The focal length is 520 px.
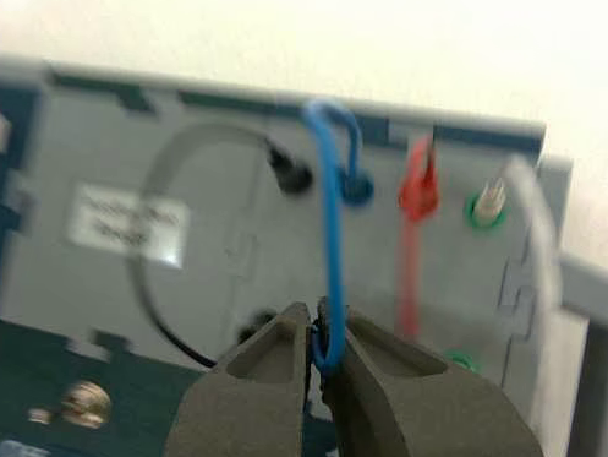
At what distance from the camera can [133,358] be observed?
19.9 centimetres

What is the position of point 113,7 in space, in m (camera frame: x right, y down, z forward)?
(-0.114, -0.132, 0.304)

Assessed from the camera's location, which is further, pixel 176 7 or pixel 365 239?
pixel 176 7

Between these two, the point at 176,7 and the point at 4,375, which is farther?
the point at 176,7

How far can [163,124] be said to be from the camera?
0.673 ft

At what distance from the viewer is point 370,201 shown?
18.9 cm

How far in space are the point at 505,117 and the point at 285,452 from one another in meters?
0.24

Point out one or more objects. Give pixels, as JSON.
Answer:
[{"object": "red wire", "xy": [410, 265]}, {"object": "black wire", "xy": [169, 336]}, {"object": "blue wire", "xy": [332, 215]}]

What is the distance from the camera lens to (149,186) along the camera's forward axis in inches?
8.03

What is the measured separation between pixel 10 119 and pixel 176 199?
0.08 metres

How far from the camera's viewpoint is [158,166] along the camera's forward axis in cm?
20.4

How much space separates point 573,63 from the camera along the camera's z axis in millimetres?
265

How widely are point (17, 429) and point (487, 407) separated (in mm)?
197

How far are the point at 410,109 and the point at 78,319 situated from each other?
18.9 centimetres

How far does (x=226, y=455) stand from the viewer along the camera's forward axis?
0.228ft

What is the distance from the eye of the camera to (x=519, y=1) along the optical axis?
270mm

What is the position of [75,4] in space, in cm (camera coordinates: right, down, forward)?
(-13.9, -13.6, 30.8)

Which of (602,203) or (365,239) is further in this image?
(602,203)
